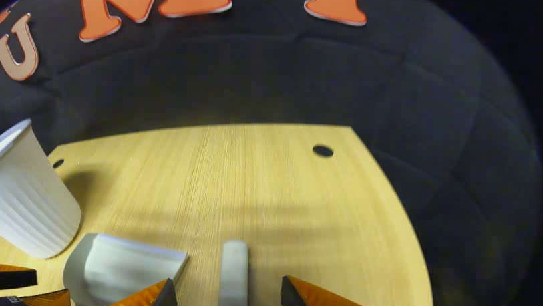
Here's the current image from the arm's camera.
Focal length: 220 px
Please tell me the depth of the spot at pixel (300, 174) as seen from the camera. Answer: 39.3 cm or so.
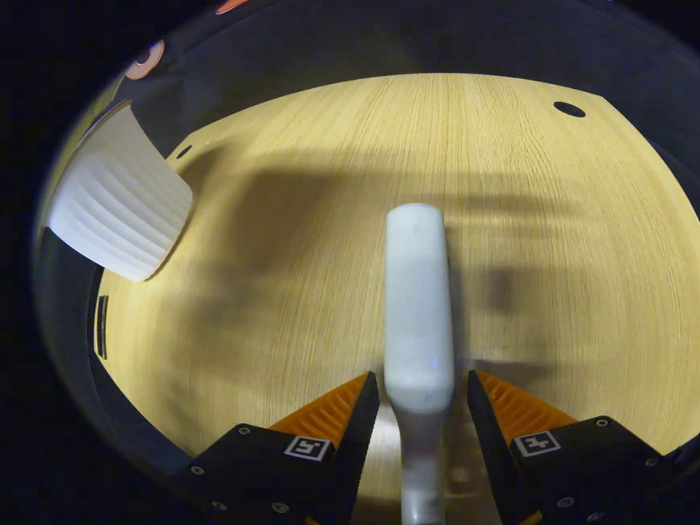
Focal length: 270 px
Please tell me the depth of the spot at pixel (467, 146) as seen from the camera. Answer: 19.3 cm or so.
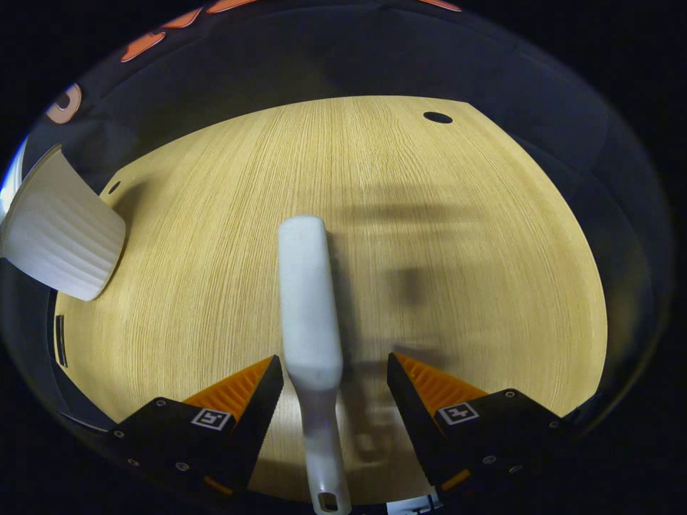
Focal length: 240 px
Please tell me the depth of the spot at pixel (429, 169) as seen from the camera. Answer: 21.0 cm or so.
